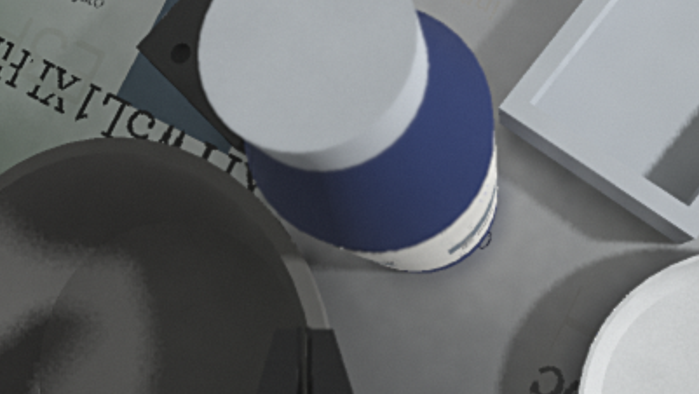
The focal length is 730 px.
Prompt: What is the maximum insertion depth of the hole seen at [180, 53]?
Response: 0.4 cm.

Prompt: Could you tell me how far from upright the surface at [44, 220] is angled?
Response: 18°.

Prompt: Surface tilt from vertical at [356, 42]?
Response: 90°.

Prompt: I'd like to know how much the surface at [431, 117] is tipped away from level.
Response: 69°.

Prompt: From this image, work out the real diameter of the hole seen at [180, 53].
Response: 0.6 cm.

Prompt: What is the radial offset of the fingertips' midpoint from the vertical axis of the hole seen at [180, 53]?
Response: 9.2 cm.

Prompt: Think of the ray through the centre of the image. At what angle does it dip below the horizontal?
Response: 76°.

